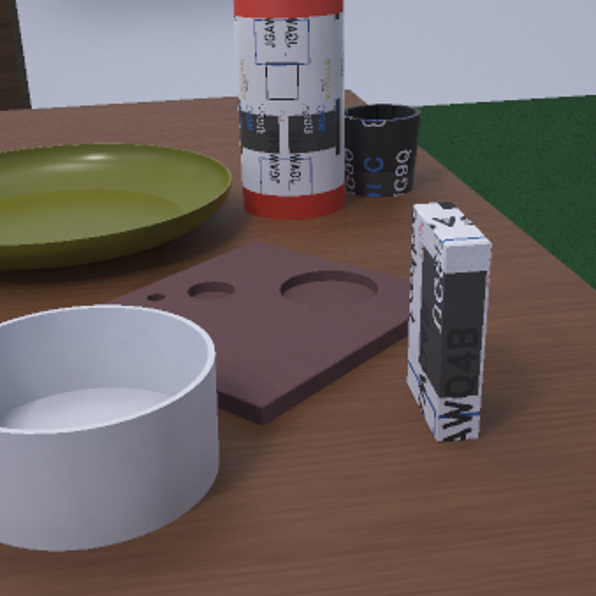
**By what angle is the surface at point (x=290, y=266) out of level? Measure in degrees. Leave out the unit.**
1

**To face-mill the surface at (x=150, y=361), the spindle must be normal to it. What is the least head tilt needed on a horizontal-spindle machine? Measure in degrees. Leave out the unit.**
2

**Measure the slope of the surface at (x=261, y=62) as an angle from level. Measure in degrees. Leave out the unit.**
90

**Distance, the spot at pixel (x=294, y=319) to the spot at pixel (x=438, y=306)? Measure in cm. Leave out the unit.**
10.8

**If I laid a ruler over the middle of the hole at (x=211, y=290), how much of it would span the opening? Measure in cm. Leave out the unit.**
2.3

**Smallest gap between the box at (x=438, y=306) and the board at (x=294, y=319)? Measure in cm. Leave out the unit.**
2.5

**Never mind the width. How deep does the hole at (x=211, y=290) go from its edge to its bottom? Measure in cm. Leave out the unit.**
0.5

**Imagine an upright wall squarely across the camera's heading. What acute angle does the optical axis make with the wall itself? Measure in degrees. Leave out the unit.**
67

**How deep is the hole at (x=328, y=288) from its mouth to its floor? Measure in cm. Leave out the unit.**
0.5

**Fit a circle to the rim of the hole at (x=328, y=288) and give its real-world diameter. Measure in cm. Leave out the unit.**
4.7

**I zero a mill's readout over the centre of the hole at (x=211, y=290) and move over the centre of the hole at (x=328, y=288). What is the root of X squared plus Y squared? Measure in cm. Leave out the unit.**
5.6

